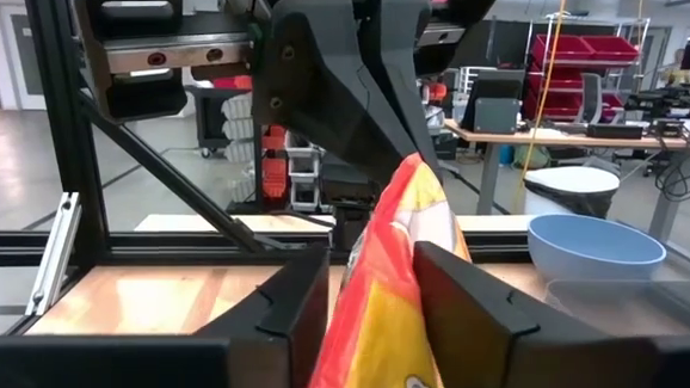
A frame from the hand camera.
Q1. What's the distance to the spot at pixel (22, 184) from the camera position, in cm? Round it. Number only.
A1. 306

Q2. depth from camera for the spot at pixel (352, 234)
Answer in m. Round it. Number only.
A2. 0.54

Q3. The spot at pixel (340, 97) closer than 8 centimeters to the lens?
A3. No

